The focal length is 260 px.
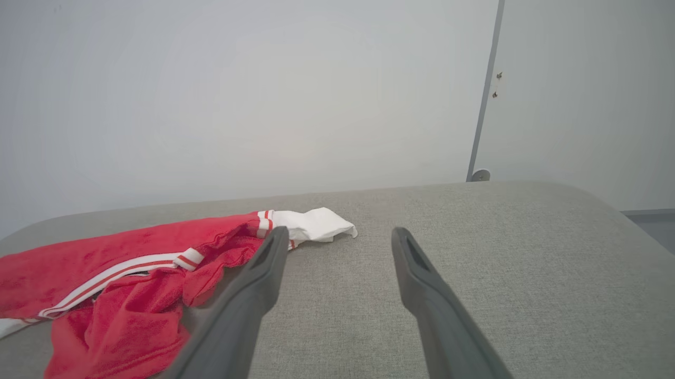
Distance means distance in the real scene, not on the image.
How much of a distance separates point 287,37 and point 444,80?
29.3 centimetres

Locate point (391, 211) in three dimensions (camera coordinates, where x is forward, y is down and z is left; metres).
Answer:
(0.370, 0.032, -0.077)

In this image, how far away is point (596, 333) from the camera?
8.24 inches

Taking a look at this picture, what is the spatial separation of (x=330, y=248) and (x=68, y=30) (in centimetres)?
60.5

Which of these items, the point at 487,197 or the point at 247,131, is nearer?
the point at 487,197

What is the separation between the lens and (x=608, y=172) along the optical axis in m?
0.634

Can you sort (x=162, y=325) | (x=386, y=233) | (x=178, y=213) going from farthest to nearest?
(x=178, y=213)
(x=386, y=233)
(x=162, y=325)

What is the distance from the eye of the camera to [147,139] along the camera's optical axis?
1.834 ft

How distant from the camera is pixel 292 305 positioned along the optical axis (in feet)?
0.847

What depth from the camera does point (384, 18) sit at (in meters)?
0.431

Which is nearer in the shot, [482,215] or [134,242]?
[134,242]

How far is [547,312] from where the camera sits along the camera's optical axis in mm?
229

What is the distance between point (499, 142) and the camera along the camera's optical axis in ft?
1.984

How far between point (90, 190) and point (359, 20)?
0.740 meters

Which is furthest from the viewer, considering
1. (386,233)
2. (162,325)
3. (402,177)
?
(402,177)

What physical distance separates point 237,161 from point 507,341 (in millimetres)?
555

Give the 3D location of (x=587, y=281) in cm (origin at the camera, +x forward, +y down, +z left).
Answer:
(25.0, 9.2, -24.8)

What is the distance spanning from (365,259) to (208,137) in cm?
44.4

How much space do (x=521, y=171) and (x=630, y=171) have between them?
28.3cm

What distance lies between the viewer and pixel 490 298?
24.5 centimetres

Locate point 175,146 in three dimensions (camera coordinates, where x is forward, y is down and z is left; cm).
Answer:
(56.7, -9.3, 35.3)

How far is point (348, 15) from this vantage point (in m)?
0.430

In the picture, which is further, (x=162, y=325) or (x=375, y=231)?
(x=375, y=231)
